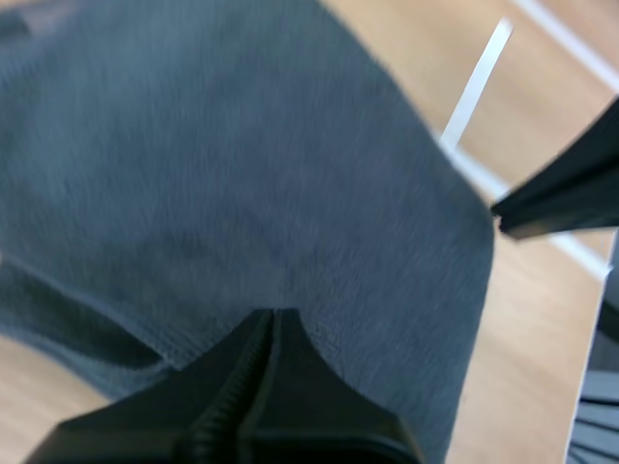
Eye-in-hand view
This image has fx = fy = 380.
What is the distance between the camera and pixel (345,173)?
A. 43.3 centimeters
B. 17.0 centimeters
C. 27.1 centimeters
B
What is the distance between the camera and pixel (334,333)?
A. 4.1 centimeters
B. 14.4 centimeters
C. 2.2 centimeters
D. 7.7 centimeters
B
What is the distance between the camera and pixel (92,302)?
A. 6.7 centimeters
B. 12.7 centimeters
B
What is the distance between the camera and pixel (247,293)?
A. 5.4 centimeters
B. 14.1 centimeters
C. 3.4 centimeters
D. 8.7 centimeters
B
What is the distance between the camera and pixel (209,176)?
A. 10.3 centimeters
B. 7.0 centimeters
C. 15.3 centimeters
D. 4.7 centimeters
C
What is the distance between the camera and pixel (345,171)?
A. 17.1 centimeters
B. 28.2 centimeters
A
